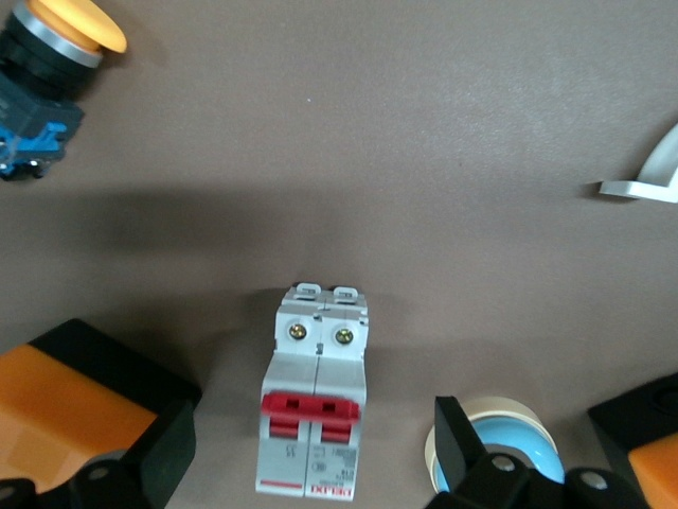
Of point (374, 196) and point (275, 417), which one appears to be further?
point (374, 196)

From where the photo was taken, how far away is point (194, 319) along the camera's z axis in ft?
0.661

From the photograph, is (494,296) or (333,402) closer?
(333,402)

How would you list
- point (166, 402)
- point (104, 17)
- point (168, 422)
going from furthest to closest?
point (166, 402) > point (104, 17) > point (168, 422)

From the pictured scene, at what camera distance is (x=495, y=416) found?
19.5 cm

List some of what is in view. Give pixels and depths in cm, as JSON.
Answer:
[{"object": "blue-and-white tape roll", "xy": [499, 431], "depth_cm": 18.5}, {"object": "circuit breaker", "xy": [315, 414], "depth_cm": 12.9}]

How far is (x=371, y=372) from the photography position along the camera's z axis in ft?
0.674

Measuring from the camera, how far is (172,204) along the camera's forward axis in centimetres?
19.0

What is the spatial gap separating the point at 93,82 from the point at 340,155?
0.372 ft

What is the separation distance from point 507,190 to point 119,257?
0.606 ft

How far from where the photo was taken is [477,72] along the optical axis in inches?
6.87

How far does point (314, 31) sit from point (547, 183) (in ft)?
0.401

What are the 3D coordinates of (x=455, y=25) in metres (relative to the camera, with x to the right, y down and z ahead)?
(0.048, -0.097, 0.171)

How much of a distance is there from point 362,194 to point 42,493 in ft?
0.487

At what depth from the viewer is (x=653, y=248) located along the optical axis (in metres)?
0.189

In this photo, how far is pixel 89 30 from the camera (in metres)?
0.148

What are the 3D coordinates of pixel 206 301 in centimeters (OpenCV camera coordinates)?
(-6.6, 2.2, 19.9)

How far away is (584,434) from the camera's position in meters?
0.210
